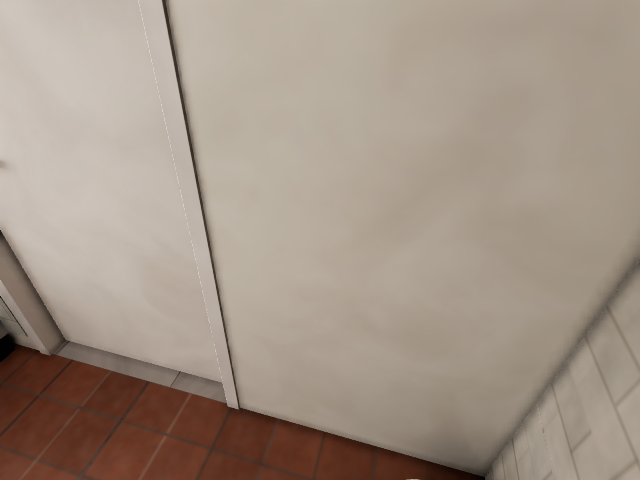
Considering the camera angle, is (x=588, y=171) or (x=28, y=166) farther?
(x=28, y=166)

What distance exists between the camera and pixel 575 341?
87.0cm

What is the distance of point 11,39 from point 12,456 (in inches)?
55.59

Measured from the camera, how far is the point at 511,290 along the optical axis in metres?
0.83

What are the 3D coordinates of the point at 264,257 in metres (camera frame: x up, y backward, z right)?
(-0.047, -0.977, -0.150)

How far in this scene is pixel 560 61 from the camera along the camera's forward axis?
0.57 metres

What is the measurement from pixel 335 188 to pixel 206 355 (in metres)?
1.03

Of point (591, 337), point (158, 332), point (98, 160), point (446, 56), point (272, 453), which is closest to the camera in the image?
point (446, 56)

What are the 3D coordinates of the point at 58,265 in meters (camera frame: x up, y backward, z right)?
(-0.098, -1.392, -1.009)

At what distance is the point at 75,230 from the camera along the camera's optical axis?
48.97 inches

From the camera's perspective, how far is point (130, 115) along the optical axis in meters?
0.92

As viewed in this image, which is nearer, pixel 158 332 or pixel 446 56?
pixel 446 56

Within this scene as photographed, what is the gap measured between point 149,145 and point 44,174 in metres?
0.44

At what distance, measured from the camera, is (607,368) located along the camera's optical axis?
75.3cm

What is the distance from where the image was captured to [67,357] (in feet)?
5.48

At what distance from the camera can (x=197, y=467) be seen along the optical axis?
1.32 metres

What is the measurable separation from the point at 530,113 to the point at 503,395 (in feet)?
2.66

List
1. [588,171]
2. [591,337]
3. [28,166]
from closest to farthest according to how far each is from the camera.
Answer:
[588,171], [591,337], [28,166]

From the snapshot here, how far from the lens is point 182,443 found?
138.3 centimetres

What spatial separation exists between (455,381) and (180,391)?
113.8 cm

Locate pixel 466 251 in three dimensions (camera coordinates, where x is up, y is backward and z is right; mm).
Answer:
(-26, -807, 328)

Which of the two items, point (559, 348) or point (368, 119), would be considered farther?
point (559, 348)

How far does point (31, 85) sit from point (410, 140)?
0.99 m
